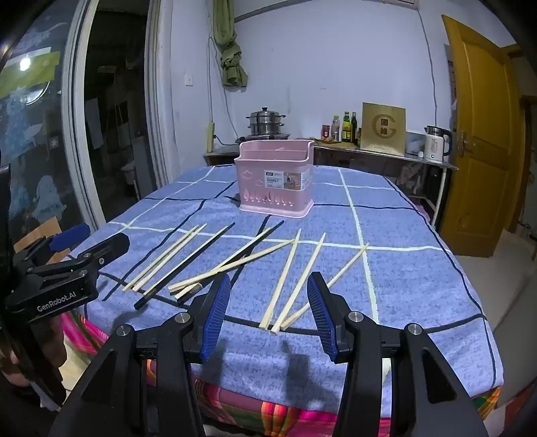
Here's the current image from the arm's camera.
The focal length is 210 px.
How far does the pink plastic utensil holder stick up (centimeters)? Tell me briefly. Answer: It stands 12.1 cm high.
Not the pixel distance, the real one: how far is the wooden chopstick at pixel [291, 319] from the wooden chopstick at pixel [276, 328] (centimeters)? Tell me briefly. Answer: About 1.8 cm.
